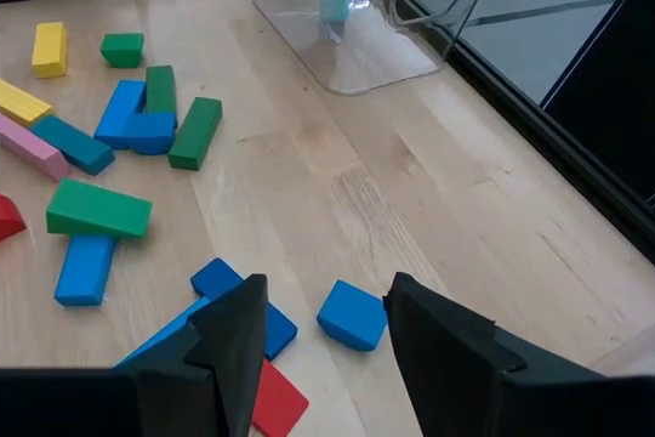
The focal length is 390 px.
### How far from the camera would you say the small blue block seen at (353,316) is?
It's 23.5 cm away.

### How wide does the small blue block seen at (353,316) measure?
Maybe 3.8 cm.

